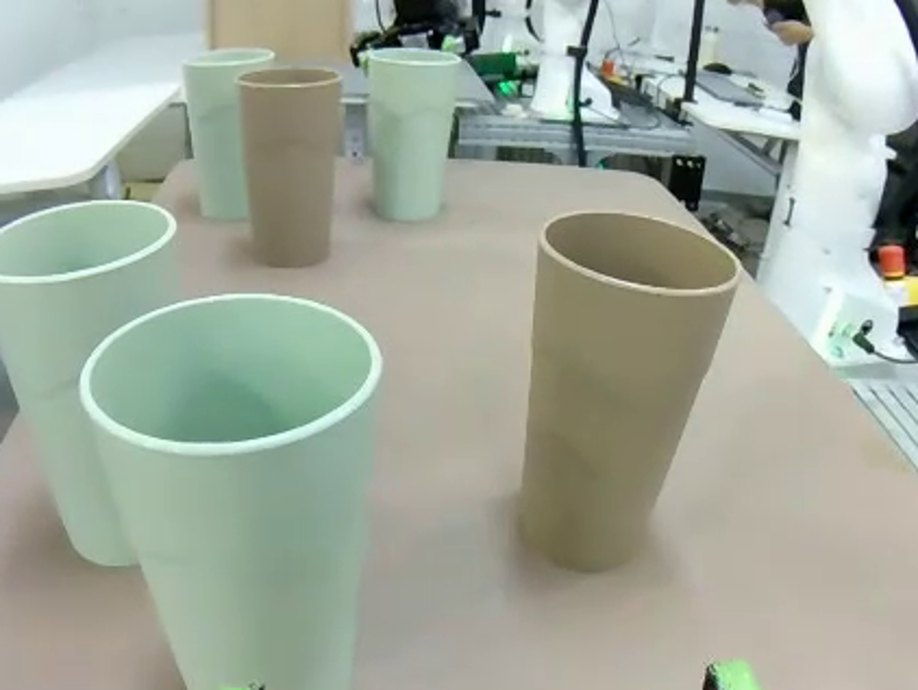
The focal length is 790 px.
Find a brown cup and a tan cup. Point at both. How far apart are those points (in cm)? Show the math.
Brown cup: pixel (290, 107), depth ≈ 56.2 cm
Tan cup: pixel (634, 290), depth ≈ 27.8 cm
Gap across the image ≈ 26.9 cm
Depth gap = 56.2 - 27.8 = 28.4 cm
Distance = √(gap across the image² + depth gap²) = √(26.9² + 28.4²) = 39.1 cm
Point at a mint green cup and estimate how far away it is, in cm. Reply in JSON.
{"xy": [227, 401], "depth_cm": 27.1}
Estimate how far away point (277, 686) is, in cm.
26.1
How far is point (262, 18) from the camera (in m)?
2.012
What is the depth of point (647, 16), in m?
2.905
